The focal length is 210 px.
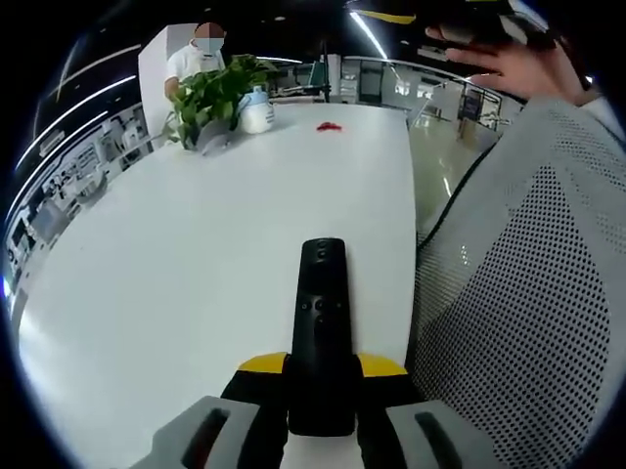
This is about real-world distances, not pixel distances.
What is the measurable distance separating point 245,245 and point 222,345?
0.094 meters

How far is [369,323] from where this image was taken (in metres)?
0.135

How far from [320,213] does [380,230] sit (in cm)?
6.4

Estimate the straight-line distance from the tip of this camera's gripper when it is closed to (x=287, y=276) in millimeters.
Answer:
54

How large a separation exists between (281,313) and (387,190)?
192 mm

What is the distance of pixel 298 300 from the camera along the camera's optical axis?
0.132 m

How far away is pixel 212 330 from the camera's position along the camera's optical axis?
0.130 m

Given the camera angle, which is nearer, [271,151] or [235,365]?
[235,365]

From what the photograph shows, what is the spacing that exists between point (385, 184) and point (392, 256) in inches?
4.74

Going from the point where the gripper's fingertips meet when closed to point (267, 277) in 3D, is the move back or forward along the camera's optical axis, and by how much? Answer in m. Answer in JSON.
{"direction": "forward", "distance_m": 0.038}

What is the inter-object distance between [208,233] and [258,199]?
0.233ft

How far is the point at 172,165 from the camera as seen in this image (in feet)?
1.133

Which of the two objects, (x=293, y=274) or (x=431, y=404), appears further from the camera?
(x=293, y=274)

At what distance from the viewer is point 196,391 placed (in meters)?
0.097

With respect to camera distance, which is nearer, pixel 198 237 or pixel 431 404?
pixel 431 404

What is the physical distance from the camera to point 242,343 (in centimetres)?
12.5

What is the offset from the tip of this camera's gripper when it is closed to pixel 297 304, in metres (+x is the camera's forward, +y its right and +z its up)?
(0.007, -0.014, 0.013)

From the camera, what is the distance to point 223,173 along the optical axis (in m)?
0.287

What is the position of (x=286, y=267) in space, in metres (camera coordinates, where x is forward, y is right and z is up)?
(0.168, -0.030, -0.017)

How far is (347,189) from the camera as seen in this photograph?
243 mm

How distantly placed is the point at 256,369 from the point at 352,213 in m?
0.173

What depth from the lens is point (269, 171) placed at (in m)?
0.278

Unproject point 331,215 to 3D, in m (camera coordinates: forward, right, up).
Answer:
(0.210, 0.009, 0.032)

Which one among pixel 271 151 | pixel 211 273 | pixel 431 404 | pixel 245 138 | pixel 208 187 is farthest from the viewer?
pixel 245 138

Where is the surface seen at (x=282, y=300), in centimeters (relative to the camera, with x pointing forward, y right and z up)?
(14.8, -3.0, -4.0)

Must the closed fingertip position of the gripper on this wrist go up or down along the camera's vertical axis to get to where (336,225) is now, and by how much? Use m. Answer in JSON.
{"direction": "up", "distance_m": 0.071}

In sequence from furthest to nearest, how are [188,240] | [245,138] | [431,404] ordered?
[245,138], [188,240], [431,404]
